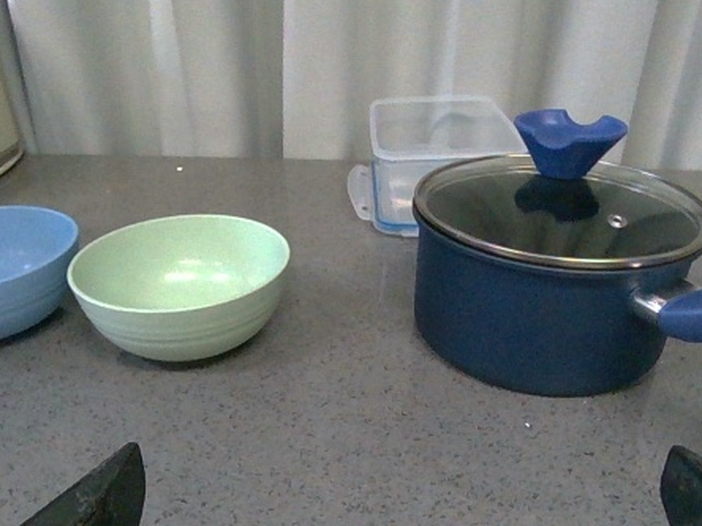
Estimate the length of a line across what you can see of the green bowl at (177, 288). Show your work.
True size ≈ 12.2 cm
Edges: (71, 288), (282, 288)
Size in the image = 282 - 71 = 211 px
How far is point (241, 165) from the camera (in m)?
0.730
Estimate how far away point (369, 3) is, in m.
0.674
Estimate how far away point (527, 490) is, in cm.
30.0
